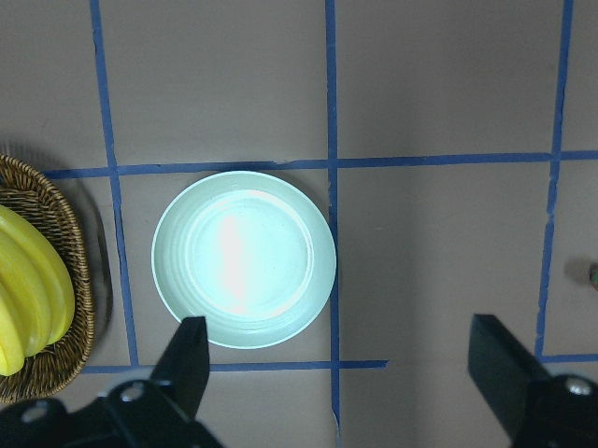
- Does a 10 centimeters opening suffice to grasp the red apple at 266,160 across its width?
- This photo doesn't show any red apple.
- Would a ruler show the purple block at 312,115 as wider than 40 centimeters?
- I don't see any purple block in this image.
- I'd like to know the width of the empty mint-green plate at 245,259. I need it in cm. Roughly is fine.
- Maybe 20 centimeters.
